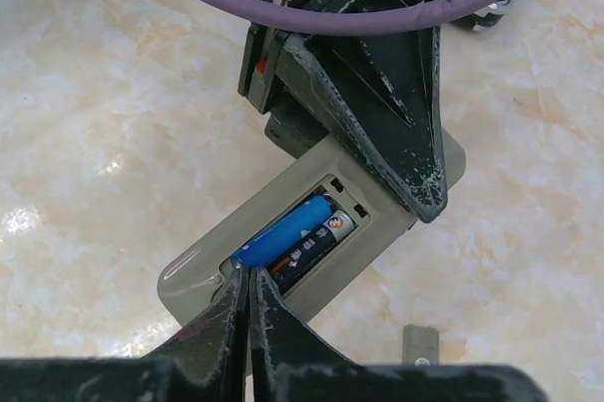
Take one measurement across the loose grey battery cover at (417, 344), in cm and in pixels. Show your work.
Actual size ≈ 2.5 cm
Edge pixels: (402, 344), (438, 344)
Size in pixels = 438 − 402 = 36 px
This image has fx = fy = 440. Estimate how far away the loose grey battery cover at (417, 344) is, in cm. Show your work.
Depth = focal length × actual size / size in pixels = 440 × 2.5 / 36 = 30.6 cm
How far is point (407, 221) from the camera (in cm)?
16.6
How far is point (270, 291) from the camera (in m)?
0.119
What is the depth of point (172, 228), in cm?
31.0
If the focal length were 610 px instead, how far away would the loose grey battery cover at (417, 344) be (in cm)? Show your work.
Depth = focal length × actual size / size in pixels = 610 × 2.5 / 36 = 42.4 cm
